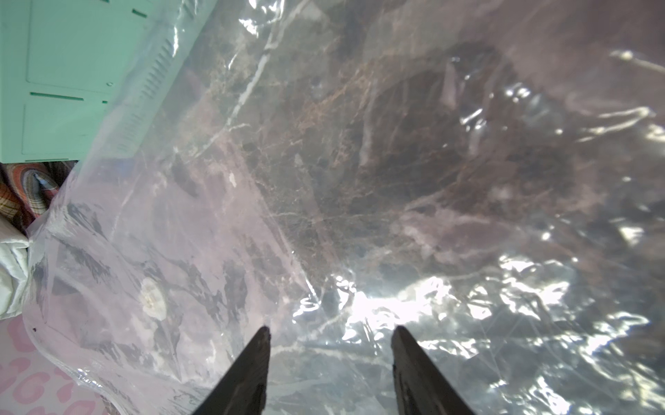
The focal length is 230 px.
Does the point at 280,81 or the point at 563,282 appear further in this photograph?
the point at 280,81

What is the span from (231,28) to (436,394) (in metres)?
0.208

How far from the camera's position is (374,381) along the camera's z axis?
0.534 feet

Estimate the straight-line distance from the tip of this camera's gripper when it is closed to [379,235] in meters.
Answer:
0.062

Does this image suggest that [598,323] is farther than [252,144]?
No

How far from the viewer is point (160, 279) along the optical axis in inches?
11.49

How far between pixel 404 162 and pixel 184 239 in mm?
233

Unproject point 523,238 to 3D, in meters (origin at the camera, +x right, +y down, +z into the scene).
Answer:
(0.087, 0.013, 0.105)

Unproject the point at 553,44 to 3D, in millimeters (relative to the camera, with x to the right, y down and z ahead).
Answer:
(84, -58, 88)

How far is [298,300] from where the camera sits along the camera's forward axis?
0.596ft

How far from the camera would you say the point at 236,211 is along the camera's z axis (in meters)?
0.194

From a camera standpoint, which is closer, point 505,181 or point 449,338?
point 505,181

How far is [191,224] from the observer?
0.232m

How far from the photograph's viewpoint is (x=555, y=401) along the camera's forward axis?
112mm

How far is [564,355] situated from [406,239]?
83mm

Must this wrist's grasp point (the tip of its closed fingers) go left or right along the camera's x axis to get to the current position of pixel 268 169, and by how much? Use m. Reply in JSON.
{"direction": "left", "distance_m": 0.045}

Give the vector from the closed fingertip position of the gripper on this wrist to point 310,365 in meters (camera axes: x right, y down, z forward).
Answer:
(-0.016, 0.070, 0.096)

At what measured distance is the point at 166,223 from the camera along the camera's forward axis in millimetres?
255

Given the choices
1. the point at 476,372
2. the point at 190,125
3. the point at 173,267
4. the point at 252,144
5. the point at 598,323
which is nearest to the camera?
the point at 598,323

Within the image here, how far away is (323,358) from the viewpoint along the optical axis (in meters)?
0.182

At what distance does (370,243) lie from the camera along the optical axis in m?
0.142

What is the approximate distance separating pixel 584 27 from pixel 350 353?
0.195 metres

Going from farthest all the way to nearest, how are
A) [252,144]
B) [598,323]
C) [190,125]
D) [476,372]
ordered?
[190,125], [252,144], [476,372], [598,323]

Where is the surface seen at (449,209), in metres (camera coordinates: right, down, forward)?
(0.060, 0.001, 0.117)

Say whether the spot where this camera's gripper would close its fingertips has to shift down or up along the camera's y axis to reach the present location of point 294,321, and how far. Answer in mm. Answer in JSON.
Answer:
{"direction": "down", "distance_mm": 35}

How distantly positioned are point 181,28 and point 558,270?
255 mm

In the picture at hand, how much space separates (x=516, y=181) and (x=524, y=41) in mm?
51
